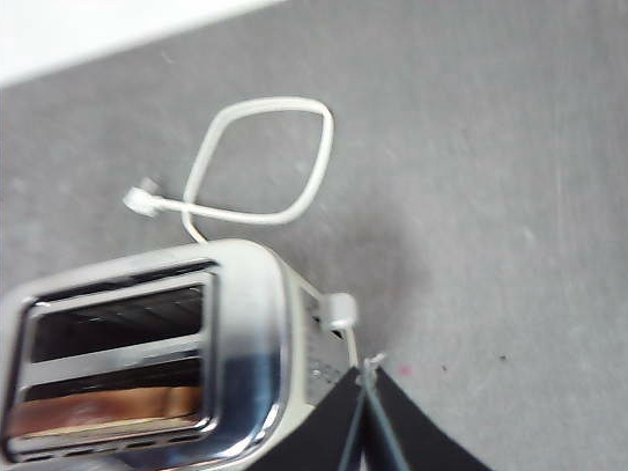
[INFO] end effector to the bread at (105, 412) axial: 173 mm
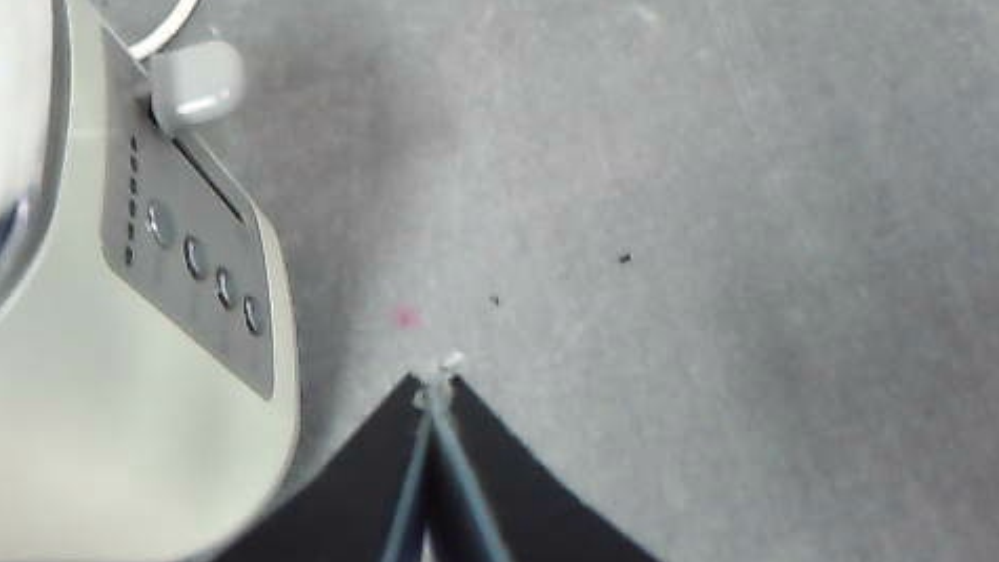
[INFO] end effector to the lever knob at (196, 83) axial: 158 mm
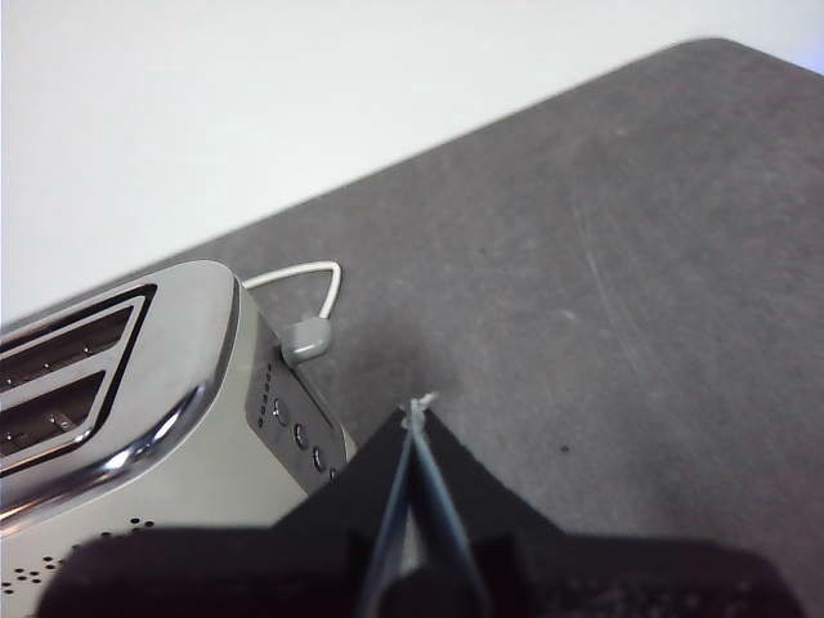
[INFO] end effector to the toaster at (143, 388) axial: 102 mm
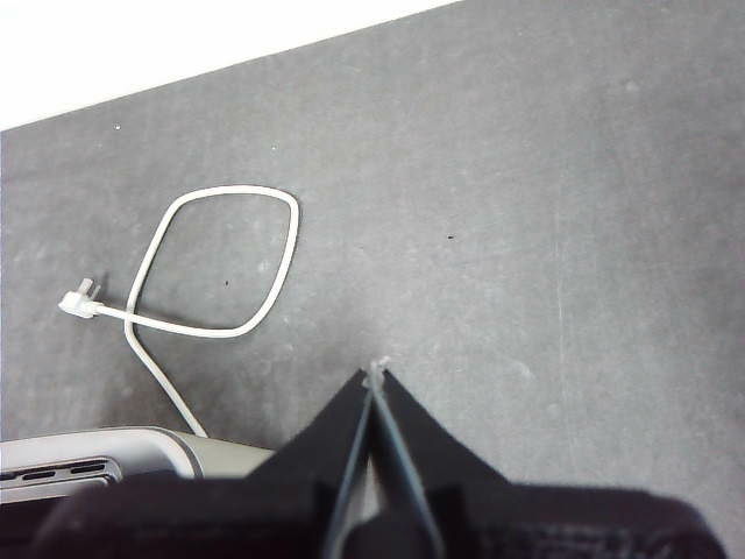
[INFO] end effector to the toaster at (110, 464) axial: 108 mm
